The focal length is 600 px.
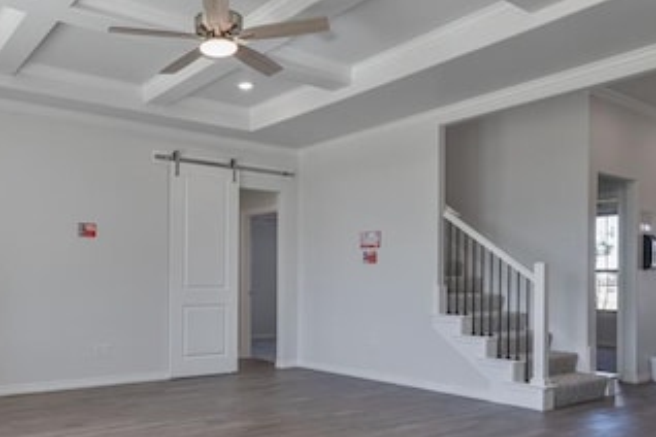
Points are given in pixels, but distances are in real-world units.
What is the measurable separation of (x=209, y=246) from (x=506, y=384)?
3643 mm

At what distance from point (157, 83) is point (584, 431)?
491 centimetres

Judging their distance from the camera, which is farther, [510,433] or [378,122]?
[378,122]

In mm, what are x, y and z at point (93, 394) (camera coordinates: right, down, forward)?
(-2375, 1787, 5638)

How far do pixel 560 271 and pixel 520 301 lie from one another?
64 centimetres

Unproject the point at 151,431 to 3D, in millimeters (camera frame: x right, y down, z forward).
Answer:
(-1351, 1641, 4309)

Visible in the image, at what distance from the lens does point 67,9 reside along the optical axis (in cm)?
423

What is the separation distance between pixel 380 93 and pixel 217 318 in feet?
10.7

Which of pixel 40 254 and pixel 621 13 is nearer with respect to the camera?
pixel 621 13

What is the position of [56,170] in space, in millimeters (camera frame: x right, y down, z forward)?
(-2885, -528, 6073)

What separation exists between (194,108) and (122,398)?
334 centimetres

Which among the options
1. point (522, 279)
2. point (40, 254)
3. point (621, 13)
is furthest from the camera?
point (522, 279)

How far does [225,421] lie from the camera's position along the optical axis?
4759mm

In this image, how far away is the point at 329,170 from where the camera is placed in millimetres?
8080

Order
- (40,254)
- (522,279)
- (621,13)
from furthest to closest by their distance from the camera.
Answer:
(522,279), (40,254), (621,13)

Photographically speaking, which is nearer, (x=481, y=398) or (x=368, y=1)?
(x=368, y=1)

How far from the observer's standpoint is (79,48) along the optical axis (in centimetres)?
521

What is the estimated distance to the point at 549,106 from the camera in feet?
24.6

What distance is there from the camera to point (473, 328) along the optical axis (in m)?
6.50

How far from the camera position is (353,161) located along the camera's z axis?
777 centimetres

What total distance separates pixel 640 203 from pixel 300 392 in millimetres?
4637

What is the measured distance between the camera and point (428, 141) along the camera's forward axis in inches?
274

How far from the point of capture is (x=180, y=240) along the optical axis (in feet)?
23.2
